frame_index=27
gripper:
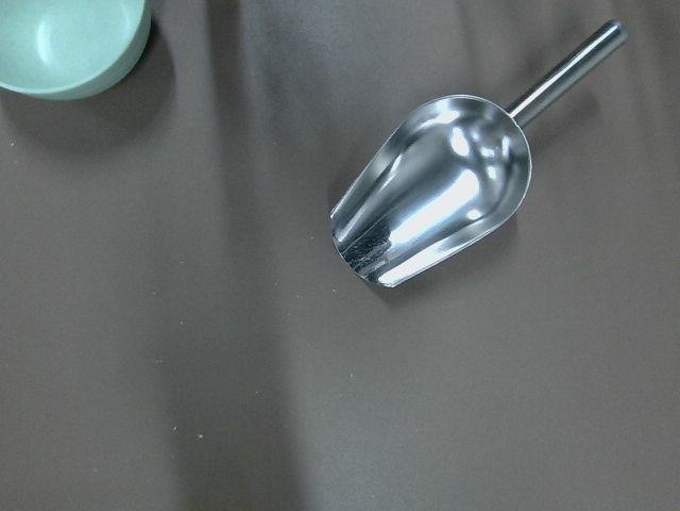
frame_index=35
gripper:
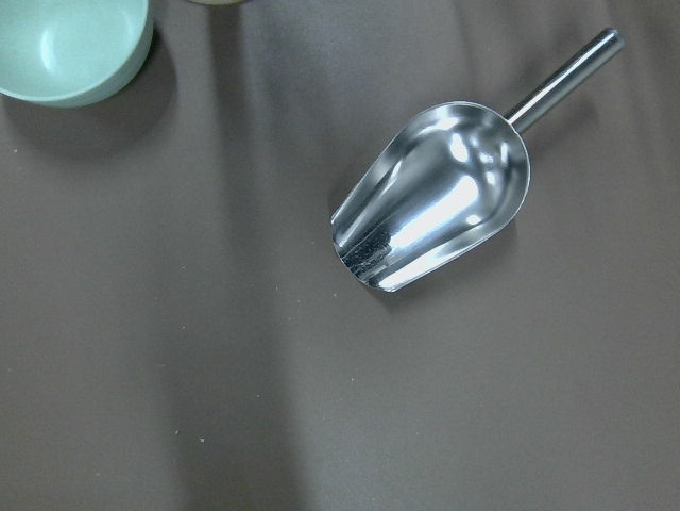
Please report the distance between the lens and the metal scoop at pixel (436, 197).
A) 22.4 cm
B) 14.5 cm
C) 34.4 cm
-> C)
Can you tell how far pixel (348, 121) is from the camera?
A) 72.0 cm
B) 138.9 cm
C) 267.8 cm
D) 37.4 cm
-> D)
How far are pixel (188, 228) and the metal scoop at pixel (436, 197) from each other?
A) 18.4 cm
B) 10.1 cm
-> A)
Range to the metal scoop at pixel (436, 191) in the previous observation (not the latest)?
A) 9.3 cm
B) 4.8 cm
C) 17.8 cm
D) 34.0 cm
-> D)
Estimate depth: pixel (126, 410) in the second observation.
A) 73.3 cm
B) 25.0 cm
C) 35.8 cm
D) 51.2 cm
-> C)
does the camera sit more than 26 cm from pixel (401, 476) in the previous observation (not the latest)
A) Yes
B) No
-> A)
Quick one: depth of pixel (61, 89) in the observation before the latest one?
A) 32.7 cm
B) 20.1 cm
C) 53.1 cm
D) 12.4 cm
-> A)
